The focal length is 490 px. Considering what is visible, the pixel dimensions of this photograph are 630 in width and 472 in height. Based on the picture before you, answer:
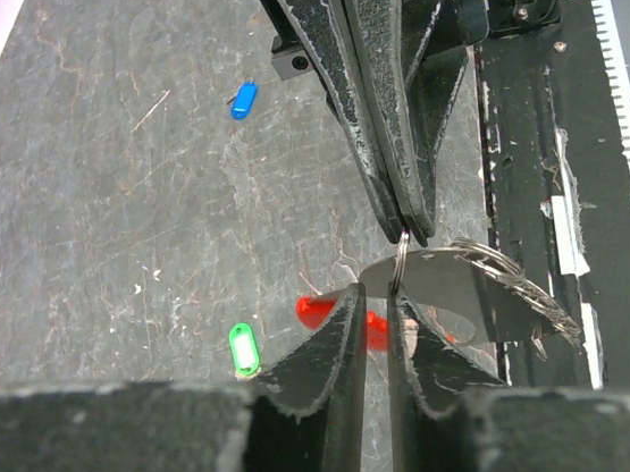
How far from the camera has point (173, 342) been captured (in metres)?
0.480

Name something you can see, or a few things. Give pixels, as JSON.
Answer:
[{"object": "keyring", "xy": [401, 263]}]

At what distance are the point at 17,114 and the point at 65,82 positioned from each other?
79 mm

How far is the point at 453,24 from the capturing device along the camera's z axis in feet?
0.511

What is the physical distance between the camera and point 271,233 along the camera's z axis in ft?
1.592

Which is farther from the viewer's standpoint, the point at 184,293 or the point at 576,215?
the point at 184,293

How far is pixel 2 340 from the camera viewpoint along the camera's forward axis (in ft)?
1.854

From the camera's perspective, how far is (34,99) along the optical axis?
28.57 inches

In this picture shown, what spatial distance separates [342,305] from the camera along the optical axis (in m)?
0.125

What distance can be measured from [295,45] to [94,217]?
47.2 cm

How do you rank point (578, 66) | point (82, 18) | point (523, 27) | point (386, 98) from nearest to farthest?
point (386, 98) < point (578, 66) < point (523, 27) < point (82, 18)

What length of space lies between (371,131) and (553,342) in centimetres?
29.9

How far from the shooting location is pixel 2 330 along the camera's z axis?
571mm

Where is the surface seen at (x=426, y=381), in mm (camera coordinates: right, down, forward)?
(18, 23, 77)

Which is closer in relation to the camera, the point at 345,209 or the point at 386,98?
the point at 386,98

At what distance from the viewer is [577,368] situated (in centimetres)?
33.3

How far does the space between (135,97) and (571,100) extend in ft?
1.676

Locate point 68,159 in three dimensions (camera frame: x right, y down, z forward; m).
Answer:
(-0.300, -0.095, 0.647)
